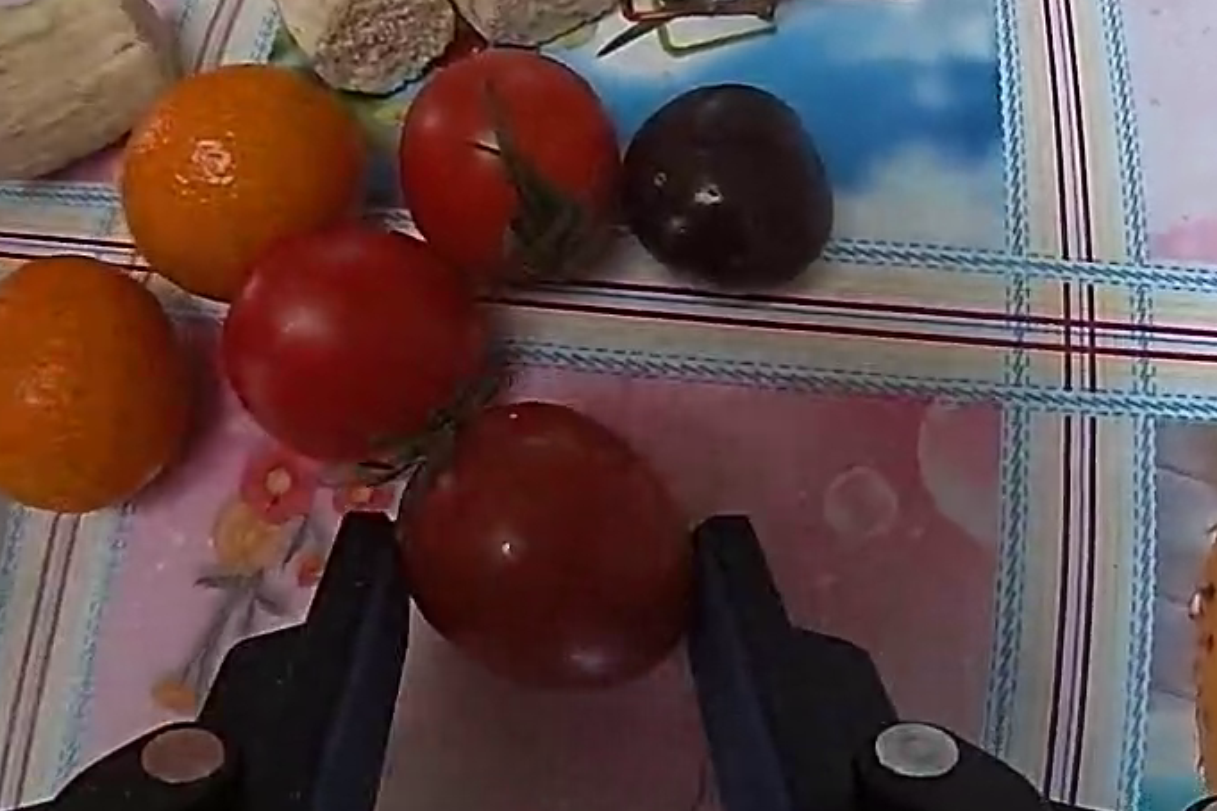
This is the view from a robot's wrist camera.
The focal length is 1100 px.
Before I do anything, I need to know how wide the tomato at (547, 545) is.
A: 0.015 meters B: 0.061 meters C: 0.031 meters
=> C
